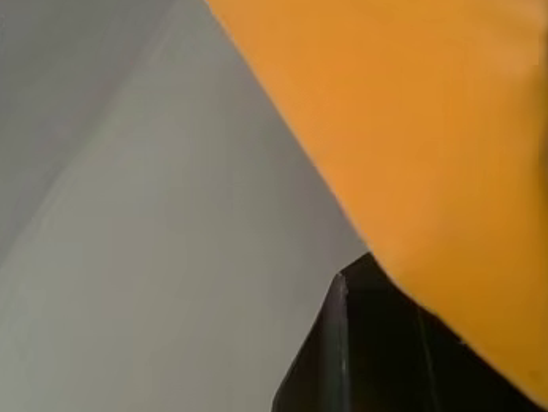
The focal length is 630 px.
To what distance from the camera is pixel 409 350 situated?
0.207ft

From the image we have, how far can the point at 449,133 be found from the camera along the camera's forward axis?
0.157ft

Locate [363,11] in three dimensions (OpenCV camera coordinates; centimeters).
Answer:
(0.8, -1.6, 5.3)

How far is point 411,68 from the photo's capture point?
0.050 m

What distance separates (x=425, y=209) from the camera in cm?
5.3

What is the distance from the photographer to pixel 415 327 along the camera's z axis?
0.213ft

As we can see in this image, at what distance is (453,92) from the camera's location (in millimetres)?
46

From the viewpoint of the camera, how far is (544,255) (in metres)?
0.043

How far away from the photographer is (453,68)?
0.045m

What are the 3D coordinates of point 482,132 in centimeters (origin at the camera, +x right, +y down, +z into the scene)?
(1.5, -0.5, 4.5)

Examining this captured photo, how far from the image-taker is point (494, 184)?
45mm

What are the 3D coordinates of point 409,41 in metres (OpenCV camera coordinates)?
(0.011, -0.013, 0.049)
